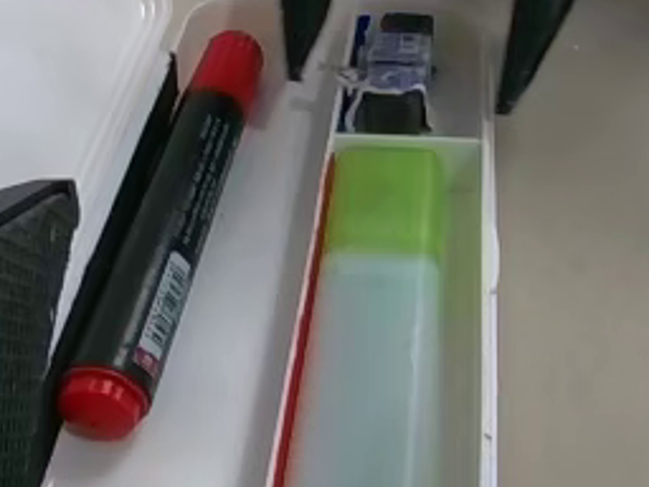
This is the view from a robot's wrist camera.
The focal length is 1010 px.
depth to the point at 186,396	0.205 metres
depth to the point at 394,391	0.198 metres
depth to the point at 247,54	0.261 metres
